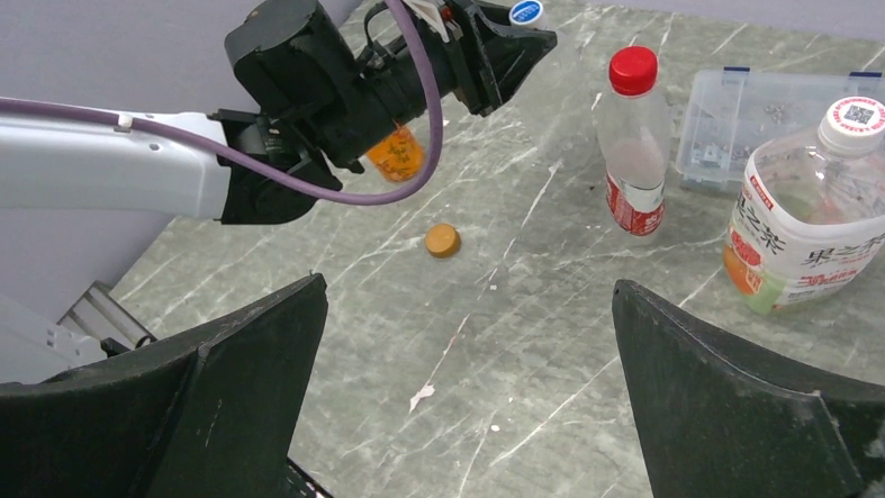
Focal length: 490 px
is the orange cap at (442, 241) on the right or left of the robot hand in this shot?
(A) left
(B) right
(A) left
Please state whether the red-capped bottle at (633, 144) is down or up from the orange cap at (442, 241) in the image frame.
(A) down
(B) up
(B) up
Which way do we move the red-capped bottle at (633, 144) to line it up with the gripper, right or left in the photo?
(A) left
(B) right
(A) left
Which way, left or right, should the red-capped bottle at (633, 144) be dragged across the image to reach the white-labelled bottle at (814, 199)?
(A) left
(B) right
(B) right
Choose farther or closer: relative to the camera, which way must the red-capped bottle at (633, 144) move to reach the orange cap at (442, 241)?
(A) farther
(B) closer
(A) farther
